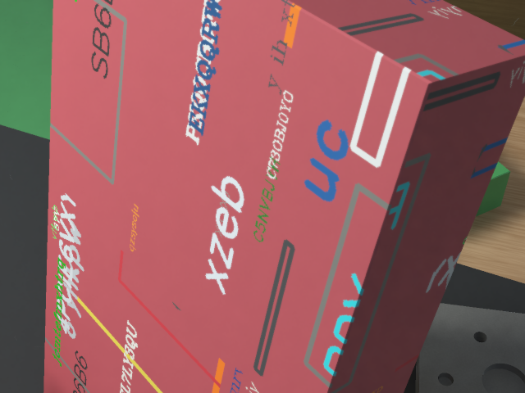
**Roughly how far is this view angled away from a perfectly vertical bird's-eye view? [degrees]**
47°.

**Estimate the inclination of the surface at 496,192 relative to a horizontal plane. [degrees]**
90°.

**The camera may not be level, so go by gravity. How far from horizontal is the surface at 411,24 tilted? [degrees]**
13°.

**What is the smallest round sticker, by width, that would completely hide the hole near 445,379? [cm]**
0.8 centimeters.

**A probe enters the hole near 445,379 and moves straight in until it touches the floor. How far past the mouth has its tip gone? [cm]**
0.4 centimeters.

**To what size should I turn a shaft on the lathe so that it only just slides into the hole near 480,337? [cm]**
0.7 centimeters.

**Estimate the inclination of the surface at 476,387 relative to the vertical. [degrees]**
90°.

